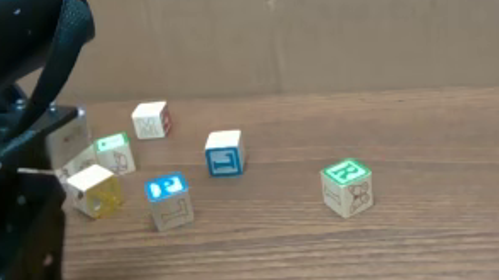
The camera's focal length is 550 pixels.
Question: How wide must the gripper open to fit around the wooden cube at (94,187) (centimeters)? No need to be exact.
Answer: about 4 cm

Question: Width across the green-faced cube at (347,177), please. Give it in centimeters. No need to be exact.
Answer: about 4 cm

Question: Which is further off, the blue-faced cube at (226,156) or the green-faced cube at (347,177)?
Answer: the blue-faced cube

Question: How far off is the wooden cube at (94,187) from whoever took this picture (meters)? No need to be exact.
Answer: about 0.45 m

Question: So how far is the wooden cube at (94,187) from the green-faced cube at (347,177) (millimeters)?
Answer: about 210 mm

